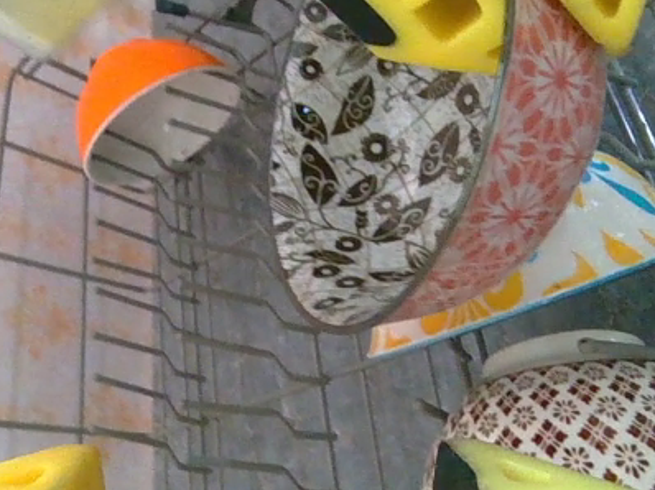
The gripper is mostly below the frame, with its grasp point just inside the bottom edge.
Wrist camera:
- the mauve patterned bowl at (x=634, y=423) from gripper fingertips (centimetres): 12.1
- the orange-and-blue floral bowl at (x=609, y=249) z distance from camera (centimetres): 17.9
- lateral gap from the jaws to the orange-and-blue floral bowl at (x=609, y=249) (centimetres; use signs: + is right): 9.6
- range to the bright orange bowl at (x=139, y=87) from gripper tips (centimetres): 30.7
